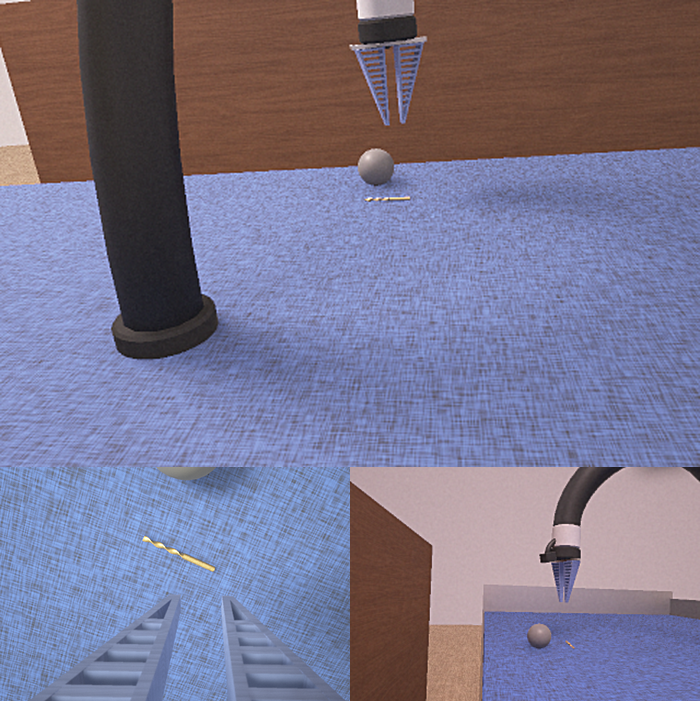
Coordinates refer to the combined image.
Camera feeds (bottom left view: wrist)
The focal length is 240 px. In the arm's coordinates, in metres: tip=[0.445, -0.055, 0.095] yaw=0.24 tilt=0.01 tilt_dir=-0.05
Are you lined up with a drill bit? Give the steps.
Drill bit: at (181, 555)
Spot straight below the gripper: (204, 545)
Error right in the picture ≈ -0.019 m
Error up in the picture ≈ -0.008 m
Picture right, in the arm's axes = (cos(yaw), sin(yaw)) = (cos(0.24), sin(0.24)) = (0.971, 0.238)
Picture up, in the arm's axes = (-sin(yaw), cos(yaw)) = (-0.238, 0.971)
Move = error right × picture right + error up × picture up = -0.019 × (0.971, 0.238) + (-0.008) × (-0.238, 0.971) = (-0.017, -0.012) m
Goal = tip + move = (0.445, -0.055) + (-0.017, -0.012) = (0.428, -0.067) m
Length of the move = √((-0.017)² + (-0.012)²) = 0.021 m
Lined up (within 0.02 m)? 0.021 ≥ 0.02, so no
